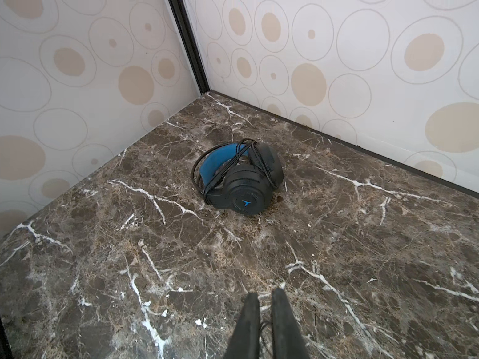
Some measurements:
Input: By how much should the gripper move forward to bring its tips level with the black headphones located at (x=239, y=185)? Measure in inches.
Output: ~10.8 inches
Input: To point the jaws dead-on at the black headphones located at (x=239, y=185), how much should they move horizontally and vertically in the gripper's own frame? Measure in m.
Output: 0.045 meters left, then 0.089 meters down
